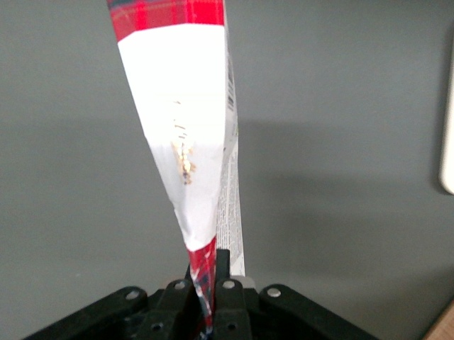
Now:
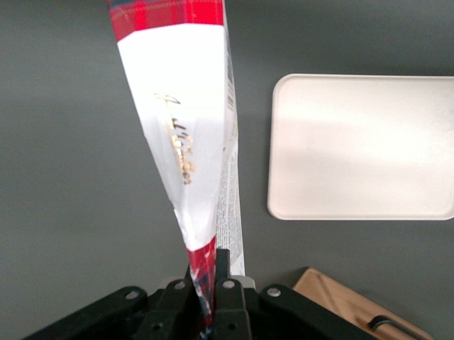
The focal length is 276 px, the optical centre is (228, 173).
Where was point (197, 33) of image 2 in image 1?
moved
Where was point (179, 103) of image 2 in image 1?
moved
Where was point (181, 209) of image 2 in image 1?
moved
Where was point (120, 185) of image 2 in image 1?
[259, 163]
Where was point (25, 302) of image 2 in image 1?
hidden
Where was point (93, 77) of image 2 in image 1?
[234, 32]
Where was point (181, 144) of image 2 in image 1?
moved
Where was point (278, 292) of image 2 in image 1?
on the gripper
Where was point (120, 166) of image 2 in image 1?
[261, 139]
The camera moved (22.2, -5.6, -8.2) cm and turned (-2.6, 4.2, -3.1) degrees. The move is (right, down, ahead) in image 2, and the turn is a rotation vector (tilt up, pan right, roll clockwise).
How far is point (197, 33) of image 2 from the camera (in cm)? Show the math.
Match in image 1: it moved, so can't triangulate
Depth ≈ 8.7 cm
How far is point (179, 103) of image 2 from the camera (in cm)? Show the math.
Match in image 1: it moved, so can't triangulate
Depth ≈ 9.0 cm
